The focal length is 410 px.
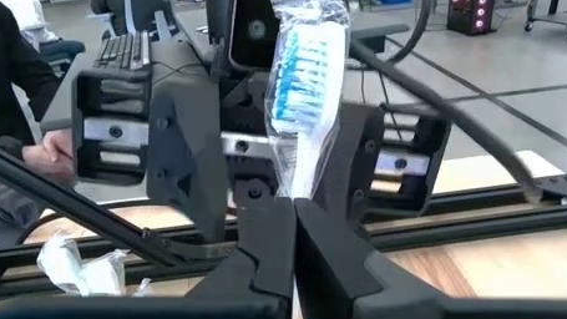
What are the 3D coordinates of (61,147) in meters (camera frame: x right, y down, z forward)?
(-0.447, -0.024, 0.780)

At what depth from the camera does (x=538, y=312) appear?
37mm

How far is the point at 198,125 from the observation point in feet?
0.531

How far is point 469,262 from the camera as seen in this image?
18.36 inches

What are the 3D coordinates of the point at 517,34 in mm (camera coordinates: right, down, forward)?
(2450, -1320, 4373)

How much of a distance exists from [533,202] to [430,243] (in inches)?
6.28

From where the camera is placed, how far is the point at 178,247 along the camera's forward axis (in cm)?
46.2

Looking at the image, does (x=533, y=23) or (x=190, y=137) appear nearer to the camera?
(x=190, y=137)

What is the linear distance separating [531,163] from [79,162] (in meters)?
0.630

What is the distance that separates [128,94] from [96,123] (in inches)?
0.85

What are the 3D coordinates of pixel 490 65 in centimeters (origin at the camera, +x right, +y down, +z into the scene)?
(179.0, -82.2, 361.9)

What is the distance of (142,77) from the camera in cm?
19.2

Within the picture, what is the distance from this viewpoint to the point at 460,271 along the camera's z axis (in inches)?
17.95

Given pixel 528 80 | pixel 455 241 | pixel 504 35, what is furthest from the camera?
pixel 504 35

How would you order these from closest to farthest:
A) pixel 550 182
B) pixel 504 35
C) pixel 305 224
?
pixel 305 224 → pixel 550 182 → pixel 504 35

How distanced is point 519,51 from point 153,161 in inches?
175.04

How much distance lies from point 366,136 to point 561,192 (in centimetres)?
45.7

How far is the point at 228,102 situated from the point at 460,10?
5.072 metres

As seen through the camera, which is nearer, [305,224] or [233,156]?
[305,224]

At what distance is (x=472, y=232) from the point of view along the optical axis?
493 millimetres

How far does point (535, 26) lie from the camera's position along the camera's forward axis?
4.534m

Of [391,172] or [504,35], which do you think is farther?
[504,35]

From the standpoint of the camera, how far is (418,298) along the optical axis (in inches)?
2.32
